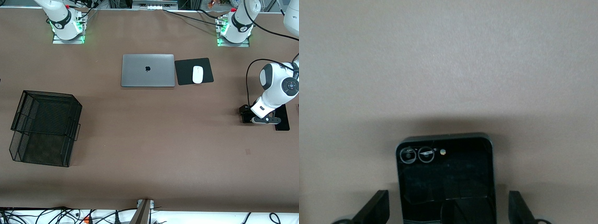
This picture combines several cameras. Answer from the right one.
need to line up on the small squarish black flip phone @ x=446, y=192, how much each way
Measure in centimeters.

I'd say 0.0 centimetres to the left and 1.2 centimetres up.

